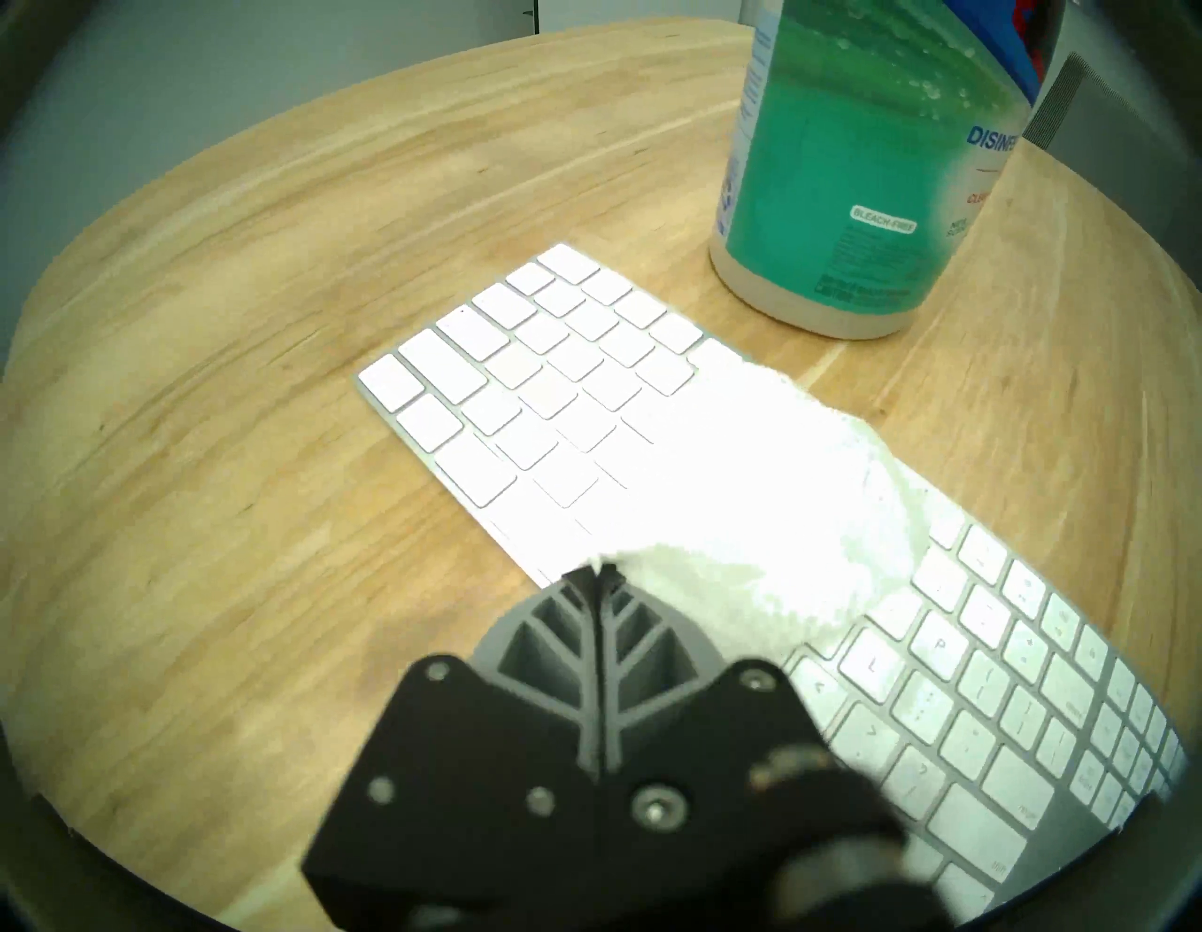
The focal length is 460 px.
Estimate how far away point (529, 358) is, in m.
0.17
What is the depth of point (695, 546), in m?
0.13
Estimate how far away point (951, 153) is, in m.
0.12
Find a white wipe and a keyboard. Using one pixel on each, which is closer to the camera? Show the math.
White wipe: at (778, 519), depth: about 12.9 cm
Keyboard: at (569, 431), depth: about 15.6 cm
Compare the depths: 12.9 < 15.6
Closer to the camera: white wipe
